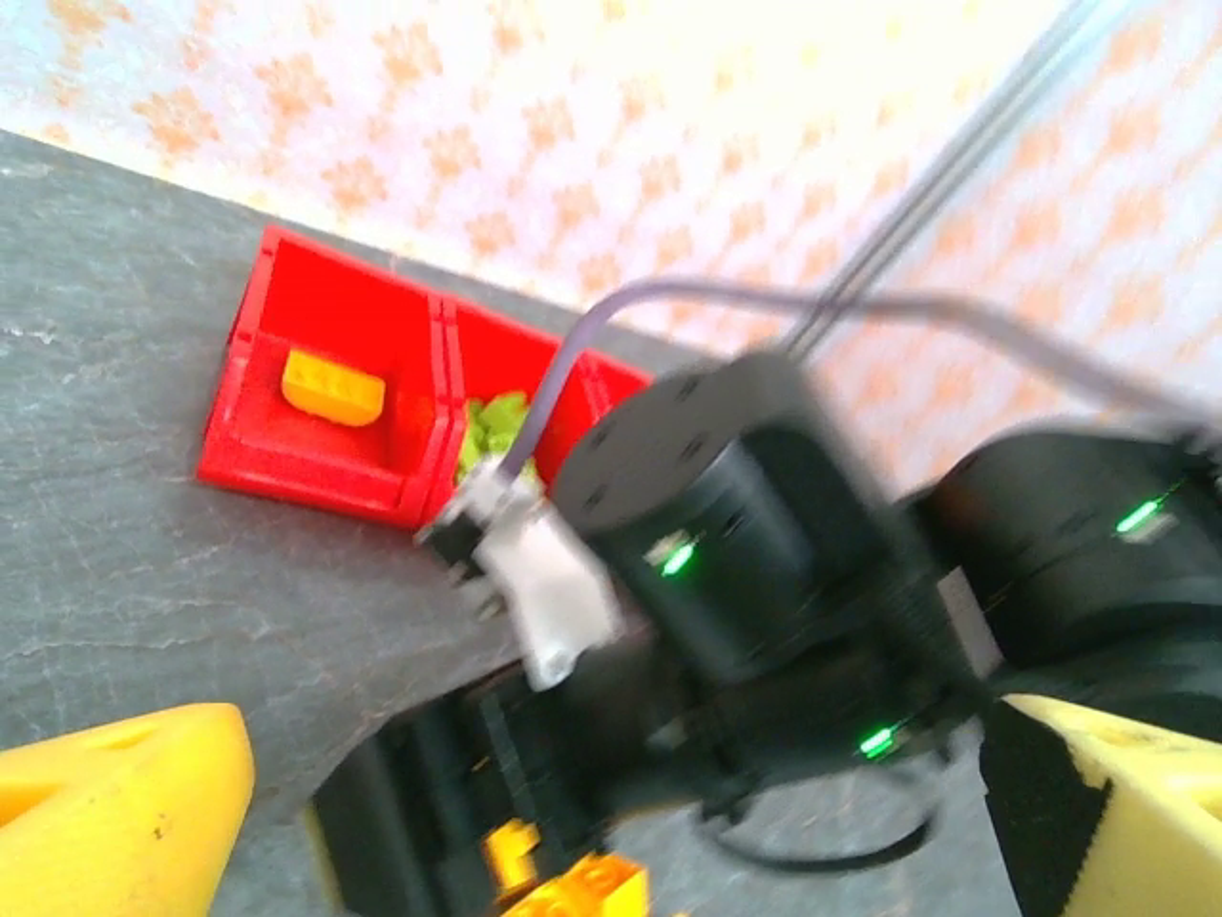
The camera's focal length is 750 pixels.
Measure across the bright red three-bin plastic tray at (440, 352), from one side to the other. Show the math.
Actual size ≈ 13.1 cm
Edge pixels: (227, 348), (460, 439)
Size in the image = √((460 − 227)² + (439 − 348)²) = 250 px
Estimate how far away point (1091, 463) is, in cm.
19.5
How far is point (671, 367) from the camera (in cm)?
88.1
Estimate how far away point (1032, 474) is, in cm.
19.7
